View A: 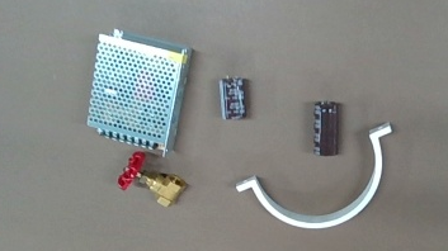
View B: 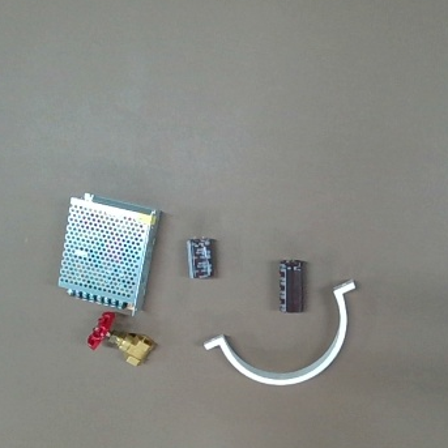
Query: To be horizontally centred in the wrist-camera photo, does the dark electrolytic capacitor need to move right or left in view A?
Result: Left
